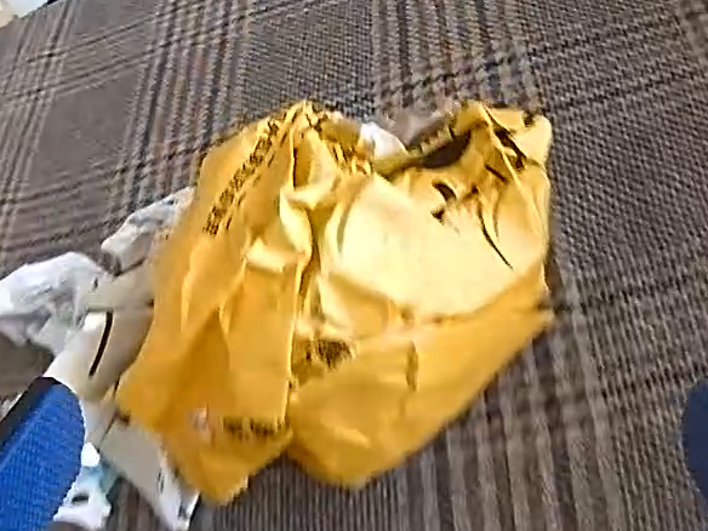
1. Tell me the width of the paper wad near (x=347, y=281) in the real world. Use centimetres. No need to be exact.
Just about 10 centimetres.
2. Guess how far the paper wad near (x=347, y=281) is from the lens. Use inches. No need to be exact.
It's about 6 inches away.
